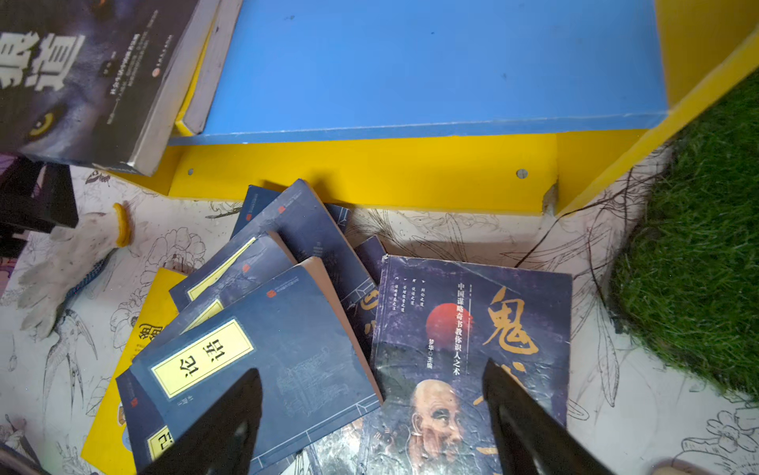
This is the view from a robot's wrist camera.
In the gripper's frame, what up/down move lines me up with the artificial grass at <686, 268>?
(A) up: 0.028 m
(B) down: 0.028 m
B
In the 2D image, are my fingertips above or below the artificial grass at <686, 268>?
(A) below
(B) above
A
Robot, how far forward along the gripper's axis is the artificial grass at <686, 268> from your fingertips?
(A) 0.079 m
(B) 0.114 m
B
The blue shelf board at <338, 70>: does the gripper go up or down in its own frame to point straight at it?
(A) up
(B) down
A
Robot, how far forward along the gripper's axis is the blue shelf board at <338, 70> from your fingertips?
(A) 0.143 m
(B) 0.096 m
A
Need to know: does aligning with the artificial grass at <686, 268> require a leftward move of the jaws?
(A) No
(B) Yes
A
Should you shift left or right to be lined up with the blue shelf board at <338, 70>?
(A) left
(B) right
A
